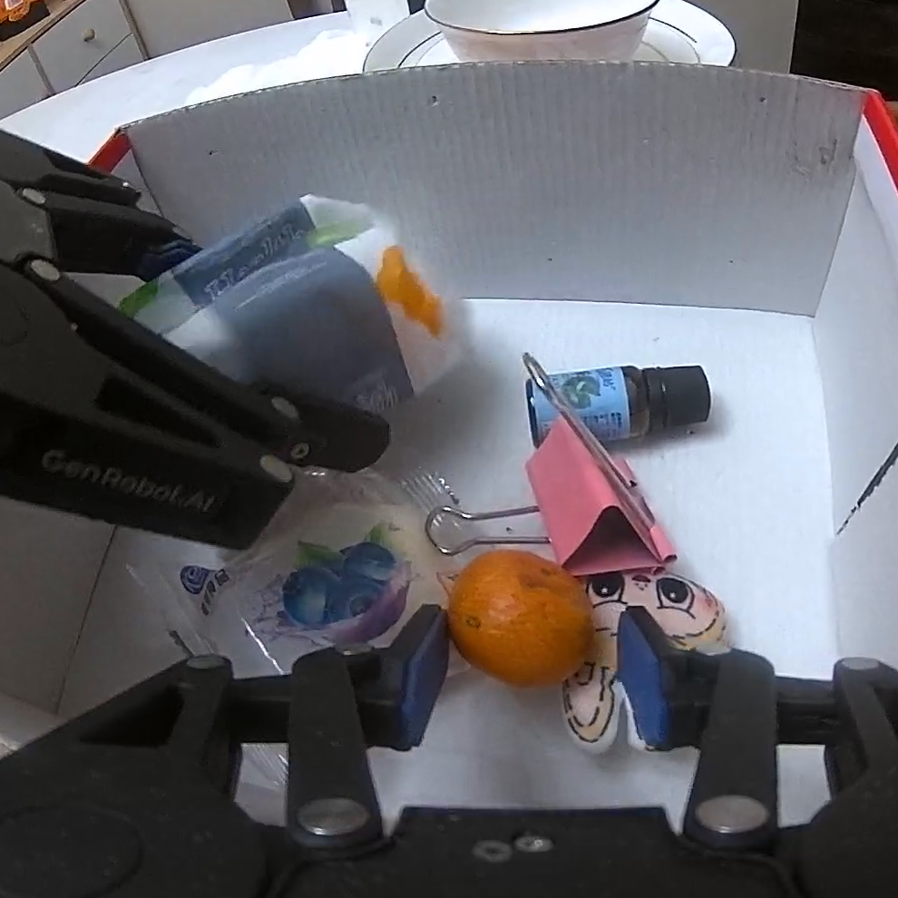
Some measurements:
Question: Which one is less deep in the scene, the white cardboard box located at x=754, y=227 or the orange located at x=522, y=623?
Answer: The orange is nearer the lens.

Question: Planning a pinch grasp on the orange located at x=522, y=623: how wide is it? A rough figure will do.
Answer: Somewhere near 3 cm.

